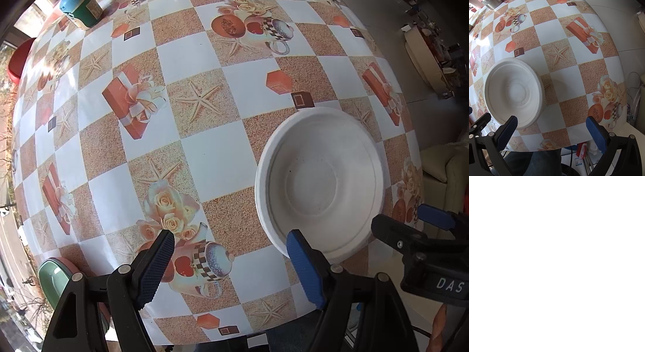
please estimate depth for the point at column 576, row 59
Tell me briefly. 6.5 in or so.
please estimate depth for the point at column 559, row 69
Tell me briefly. 6.6 in or so.
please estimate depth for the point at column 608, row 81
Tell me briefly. 6.3 in or so.
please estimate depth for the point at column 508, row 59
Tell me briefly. 4.6 in or so.
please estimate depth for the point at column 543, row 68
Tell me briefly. 6.6 in or so.
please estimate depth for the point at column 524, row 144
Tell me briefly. 7.3 in or so.
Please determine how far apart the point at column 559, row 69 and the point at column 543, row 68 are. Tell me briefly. The distance is about 1.3 in.
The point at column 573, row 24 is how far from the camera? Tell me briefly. Estimated at 6.0 in.
